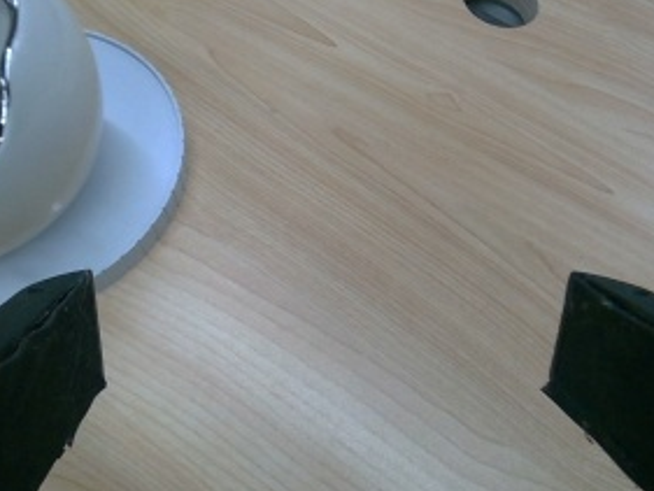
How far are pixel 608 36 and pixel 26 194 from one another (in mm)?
347

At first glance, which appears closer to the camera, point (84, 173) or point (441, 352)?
point (84, 173)

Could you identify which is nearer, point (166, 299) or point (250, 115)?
point (166, 299)

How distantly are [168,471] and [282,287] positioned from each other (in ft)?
0.303

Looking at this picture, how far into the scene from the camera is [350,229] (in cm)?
25.5

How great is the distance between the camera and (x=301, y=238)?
24.9cm

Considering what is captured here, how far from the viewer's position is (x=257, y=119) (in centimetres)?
27.7

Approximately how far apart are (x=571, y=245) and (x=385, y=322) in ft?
0.352

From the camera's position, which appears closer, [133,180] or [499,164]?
[133,180]

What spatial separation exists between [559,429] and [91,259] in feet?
0.716

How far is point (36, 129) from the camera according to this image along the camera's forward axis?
156 millimetres

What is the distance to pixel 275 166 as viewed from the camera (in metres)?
0.265

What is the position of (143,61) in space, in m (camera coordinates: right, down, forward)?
(-0.100, -0.100, 0.269)

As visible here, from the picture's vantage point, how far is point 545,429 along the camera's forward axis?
0.227 metres

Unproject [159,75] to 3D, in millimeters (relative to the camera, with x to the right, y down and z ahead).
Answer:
(-90, -91, 265)

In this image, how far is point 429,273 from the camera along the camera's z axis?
250 millimetres

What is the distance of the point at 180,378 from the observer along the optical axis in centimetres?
21.2

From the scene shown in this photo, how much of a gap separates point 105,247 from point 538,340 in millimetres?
203

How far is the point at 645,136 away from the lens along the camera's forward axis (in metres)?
0.305

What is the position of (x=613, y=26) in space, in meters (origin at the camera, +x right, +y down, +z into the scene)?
(0.180, -0.139, 0.341)

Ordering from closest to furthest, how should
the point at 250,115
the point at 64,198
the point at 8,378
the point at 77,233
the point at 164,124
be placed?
the point at 8,378 < the point at 64,198 < the point at 77,233 < the point at 164,124 < the point at 250,115

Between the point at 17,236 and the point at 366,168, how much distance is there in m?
0.169

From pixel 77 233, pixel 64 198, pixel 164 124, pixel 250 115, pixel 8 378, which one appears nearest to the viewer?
pixel 8 378
